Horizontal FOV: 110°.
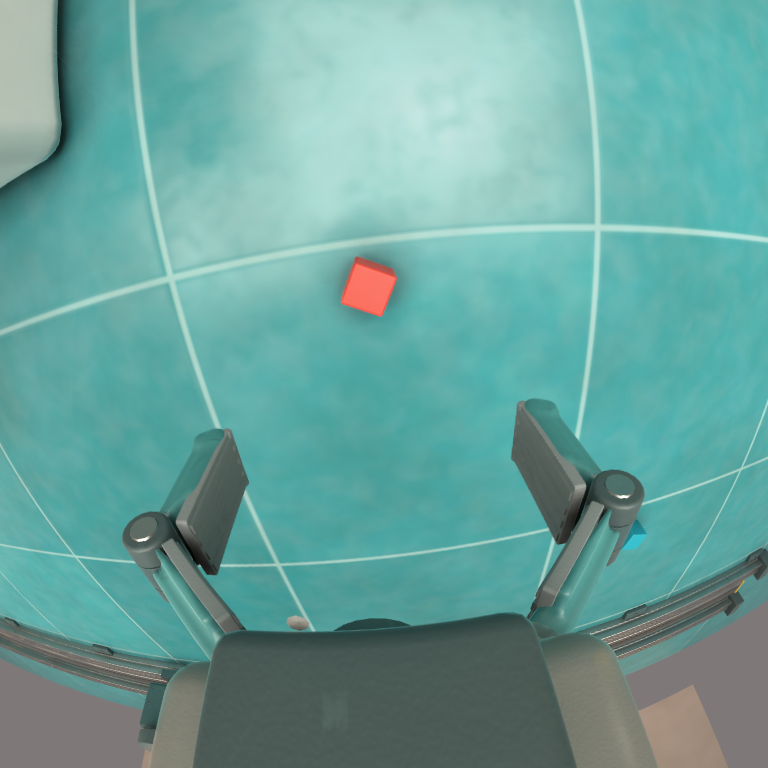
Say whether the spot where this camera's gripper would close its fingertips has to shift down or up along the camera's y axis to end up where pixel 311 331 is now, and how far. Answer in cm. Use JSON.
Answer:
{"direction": "up", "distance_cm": 6.8}

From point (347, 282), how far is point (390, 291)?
3.5 centimetres

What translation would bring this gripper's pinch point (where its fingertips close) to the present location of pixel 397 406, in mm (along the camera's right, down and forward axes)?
(16, 2, 262)

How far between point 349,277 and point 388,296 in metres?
0.034

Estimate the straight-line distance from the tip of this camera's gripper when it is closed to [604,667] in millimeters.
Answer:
102

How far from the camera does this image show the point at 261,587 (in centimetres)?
53.8

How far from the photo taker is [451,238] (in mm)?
322

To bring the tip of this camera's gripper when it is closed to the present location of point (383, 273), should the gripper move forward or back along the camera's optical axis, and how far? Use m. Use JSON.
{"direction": "forward", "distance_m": 0.165}

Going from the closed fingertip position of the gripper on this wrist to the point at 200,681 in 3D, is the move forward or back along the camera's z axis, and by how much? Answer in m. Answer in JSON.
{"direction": "back", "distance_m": 0.092}

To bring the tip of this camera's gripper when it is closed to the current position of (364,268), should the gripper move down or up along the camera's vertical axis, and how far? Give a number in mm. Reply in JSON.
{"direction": "up", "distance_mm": 109}

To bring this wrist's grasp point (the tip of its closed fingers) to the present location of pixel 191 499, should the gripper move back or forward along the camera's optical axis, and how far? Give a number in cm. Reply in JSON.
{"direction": "back", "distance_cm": 3.8}

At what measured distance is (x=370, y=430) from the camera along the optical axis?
1.341 feet

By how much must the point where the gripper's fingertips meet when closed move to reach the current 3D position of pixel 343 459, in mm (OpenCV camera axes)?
(-41, 61, 290)

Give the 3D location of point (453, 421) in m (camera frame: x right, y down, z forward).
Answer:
(0.072, 0.039, 0.409)

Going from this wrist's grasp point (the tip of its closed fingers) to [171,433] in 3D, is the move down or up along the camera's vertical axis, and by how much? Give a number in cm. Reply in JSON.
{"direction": "down", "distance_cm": 3.5}

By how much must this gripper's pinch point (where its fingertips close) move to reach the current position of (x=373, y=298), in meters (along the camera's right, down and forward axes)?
(-0.006, -0.087, 0.173)

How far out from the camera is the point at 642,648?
0.781 meters

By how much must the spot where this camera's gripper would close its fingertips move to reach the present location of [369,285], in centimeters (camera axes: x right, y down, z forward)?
(-0.9, -9.7, 16.8)

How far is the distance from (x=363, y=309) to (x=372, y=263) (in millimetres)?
41

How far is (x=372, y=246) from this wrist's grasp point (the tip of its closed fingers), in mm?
231
